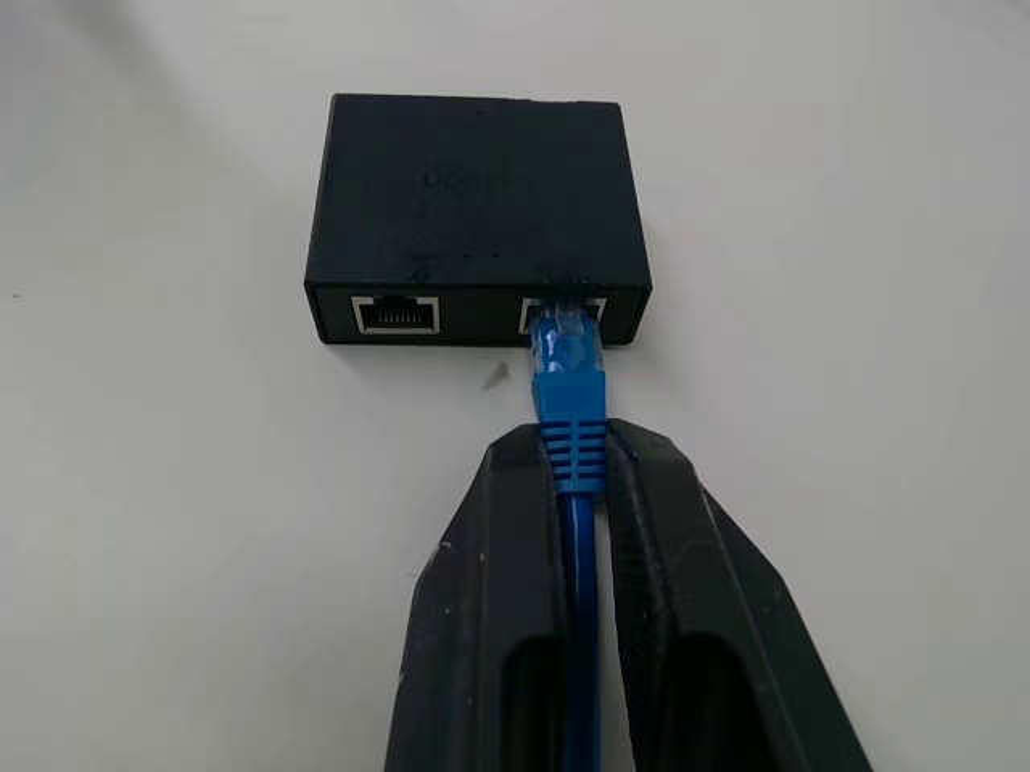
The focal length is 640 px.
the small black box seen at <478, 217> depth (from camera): 10.3 cm
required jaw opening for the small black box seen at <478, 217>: 5.3 cm
